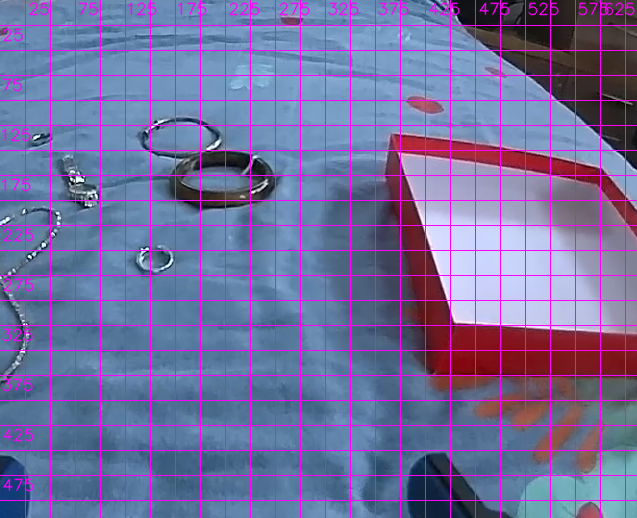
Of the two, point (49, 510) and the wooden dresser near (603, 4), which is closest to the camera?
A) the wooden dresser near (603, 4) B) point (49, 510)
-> B)
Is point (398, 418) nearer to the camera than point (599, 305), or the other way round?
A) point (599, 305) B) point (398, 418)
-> B)
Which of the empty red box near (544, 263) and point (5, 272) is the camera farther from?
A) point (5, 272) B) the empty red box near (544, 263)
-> B)
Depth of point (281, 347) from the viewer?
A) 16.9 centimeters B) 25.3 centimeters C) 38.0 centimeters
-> B)
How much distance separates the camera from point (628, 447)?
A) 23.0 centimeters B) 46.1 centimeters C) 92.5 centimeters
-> A)
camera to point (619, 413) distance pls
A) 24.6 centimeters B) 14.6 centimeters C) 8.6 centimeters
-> A)
